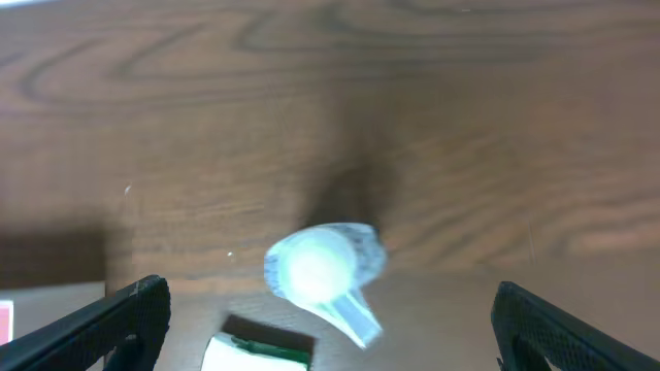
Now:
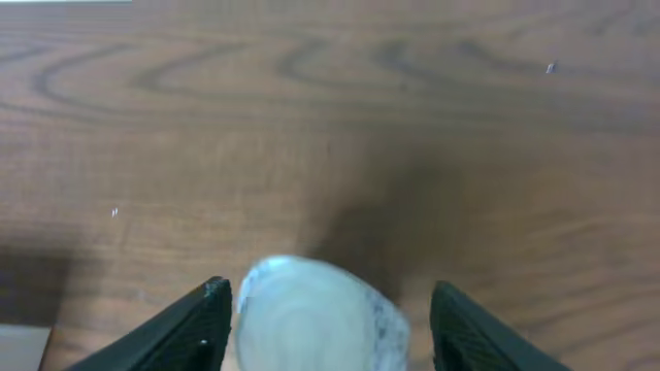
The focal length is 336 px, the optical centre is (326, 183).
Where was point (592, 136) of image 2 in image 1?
[499, 68]
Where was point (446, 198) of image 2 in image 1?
[388, 136]
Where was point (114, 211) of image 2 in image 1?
[127, 188]
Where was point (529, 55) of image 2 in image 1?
[448, 1]
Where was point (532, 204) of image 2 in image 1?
[454, 131]
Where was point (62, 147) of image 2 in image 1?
[66, 142]
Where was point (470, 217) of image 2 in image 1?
[408, 148]
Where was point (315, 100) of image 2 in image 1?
[272, 69]
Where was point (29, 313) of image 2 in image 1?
[84, 274]
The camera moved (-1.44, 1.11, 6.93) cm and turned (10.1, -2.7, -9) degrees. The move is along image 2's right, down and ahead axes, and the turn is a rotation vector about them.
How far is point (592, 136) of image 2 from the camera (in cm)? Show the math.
Match in image 1: (499, 68)
Lens distortion: small
Corrected for the turn = (499, 68) rotated by (-10.1, 2.7, 9) degrees = (524, 158)
Disparity in x = 524 - 592 = -68 px
Pixels from centre = 524 - 326 = 198 px
Depth = (focal length * move right - pixels from centre * move ahead) / disparity = (336 * (-1.44) - 198 * 6.93) / (-68) = (-483.84 - 1372.14) / (-68) = -1855.98 / (-68) = 27.3 cm
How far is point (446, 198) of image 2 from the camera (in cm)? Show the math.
Match in image 1: (388, 136)
Lens distortion: small
Corrected for the turn = (388, 136) rotated by (-10.1, 2.7, 9) degrees = (406, 207)
Disparity in x = 406 - 446 = -40 px
Pixels from centre = 406 - 326 = 80 px
Depth = (focal length * move right - pixels from centre * move ahead) / disparity = (336 * (-1.44) - 80 * 6.93) / (-40) = (-483.84 - 554.4) / (-40) = -1038.24 / (-40) = 26.0 cm
